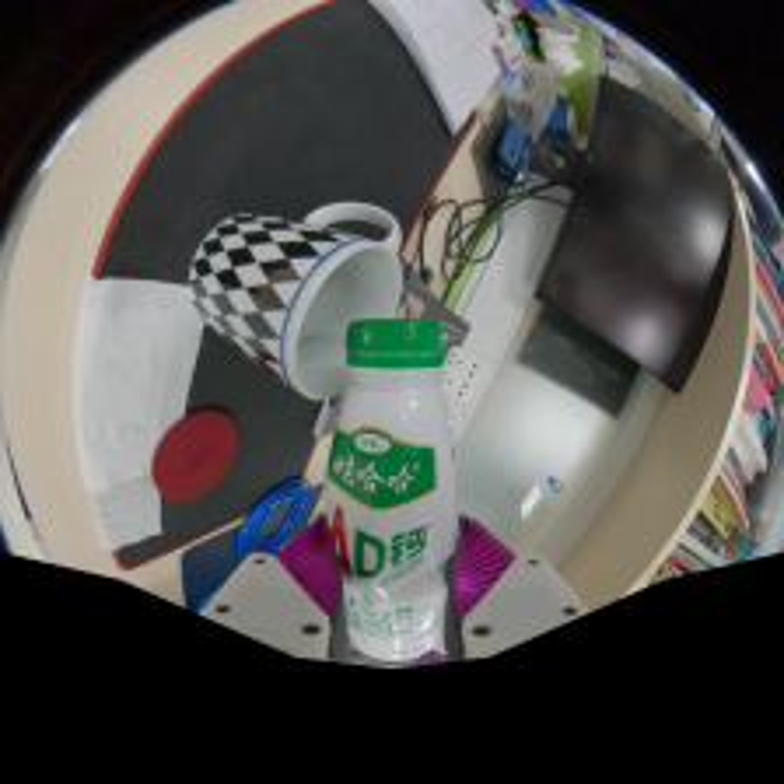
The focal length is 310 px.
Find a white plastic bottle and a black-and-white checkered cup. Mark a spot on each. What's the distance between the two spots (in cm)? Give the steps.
White plastic bottle: pixel (390, 474), depth ~ 9.7 cm
Black-and-white checkered cup: pixel (285, 292), depth ~ 10.4 cm
Offset across the image ~ 7.4 cm
Depth offset = 10.4 - 9.7 = 0.7 cm
Distance = sqrt(offset across the image**2 + depth offset**2) = sqrt(7.4**2 + 0.7**2) = 7.4 cm
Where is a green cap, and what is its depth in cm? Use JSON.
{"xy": [386, 344], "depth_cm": 9.9}
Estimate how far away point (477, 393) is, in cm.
53.9
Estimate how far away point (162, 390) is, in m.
0.149
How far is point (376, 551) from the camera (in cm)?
9.8
